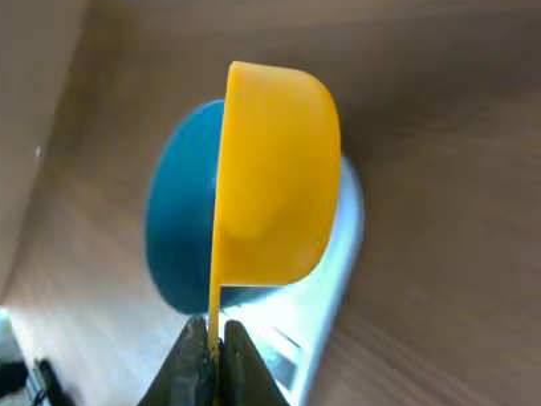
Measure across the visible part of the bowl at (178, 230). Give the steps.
True size ~ 16.0 cm
Edge pixels: (173, 307), (188, 115)
Apparent size = sqrt((188 - 173)**2 + (307 - 115)**2) = 193 px
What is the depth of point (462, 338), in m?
0.27
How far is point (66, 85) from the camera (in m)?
1.01
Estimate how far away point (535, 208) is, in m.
0.25
